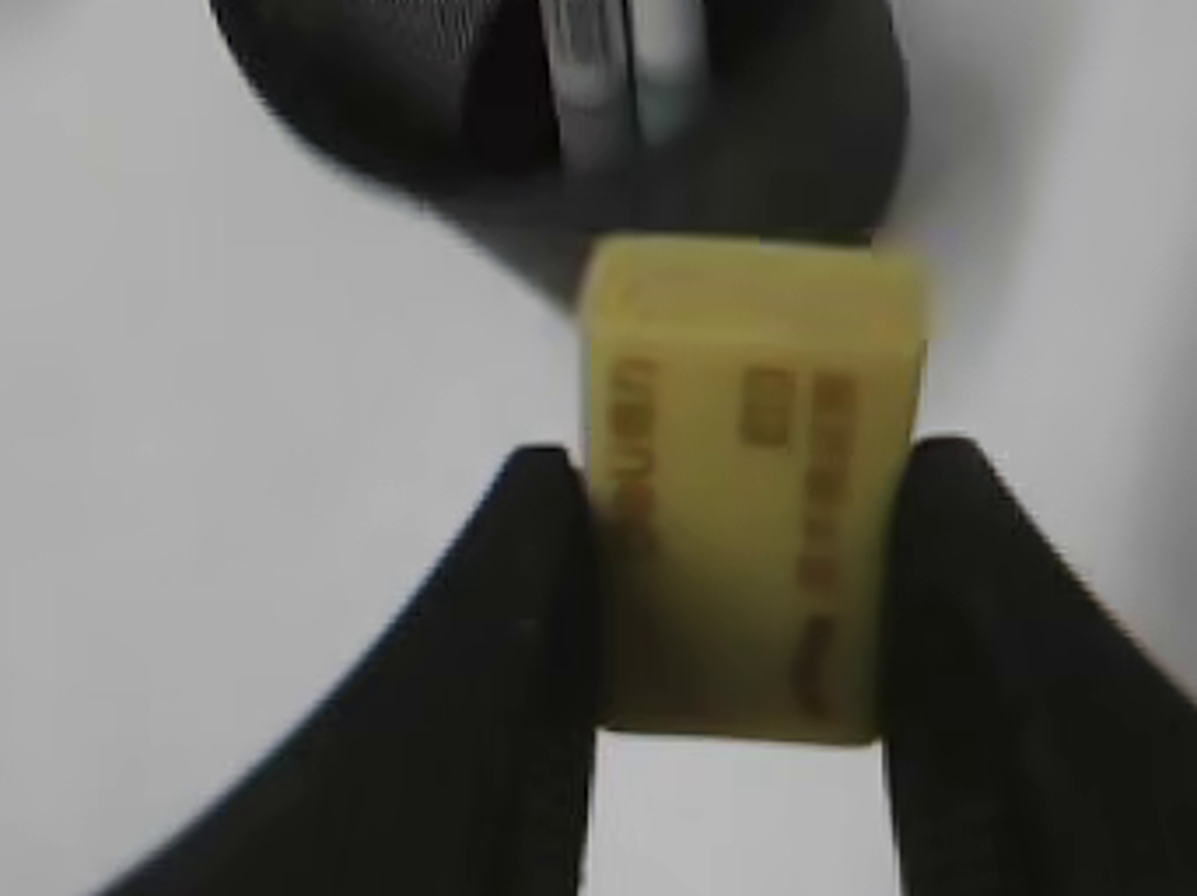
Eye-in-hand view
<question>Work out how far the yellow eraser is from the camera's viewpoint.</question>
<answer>4.1 inches</answer>
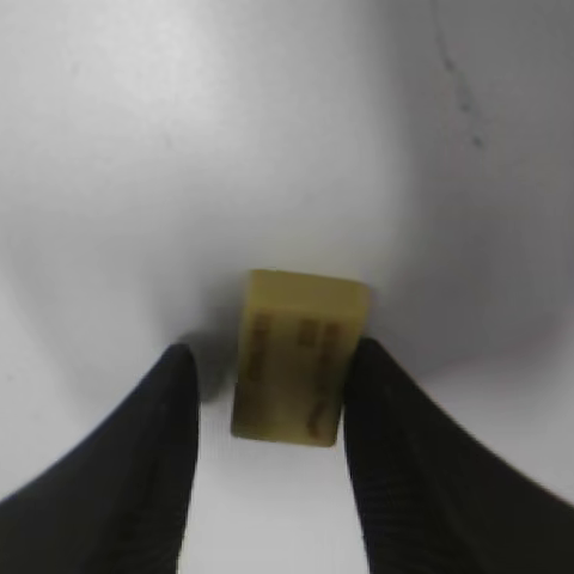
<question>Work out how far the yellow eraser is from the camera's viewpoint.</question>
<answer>4.0 inches</answer>
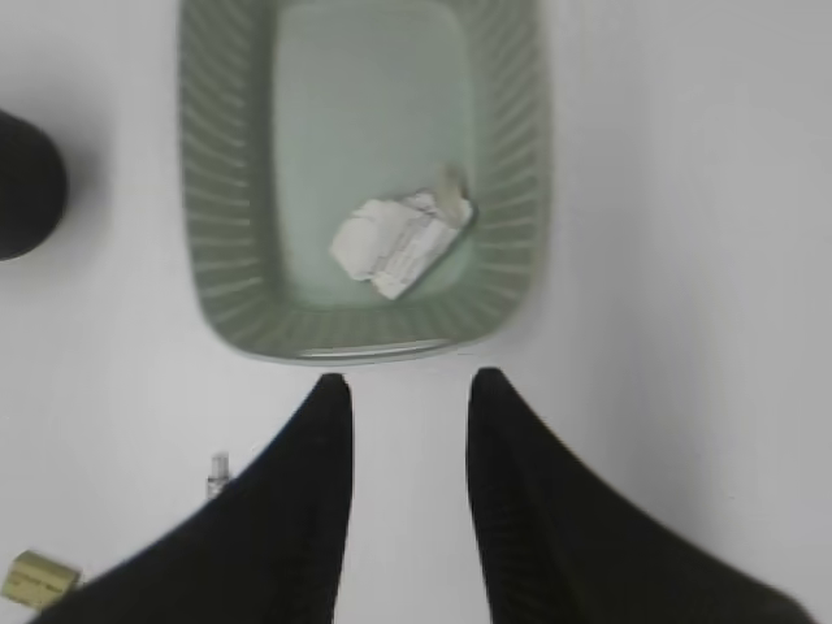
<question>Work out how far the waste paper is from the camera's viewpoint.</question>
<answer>13.4 inches</answer>
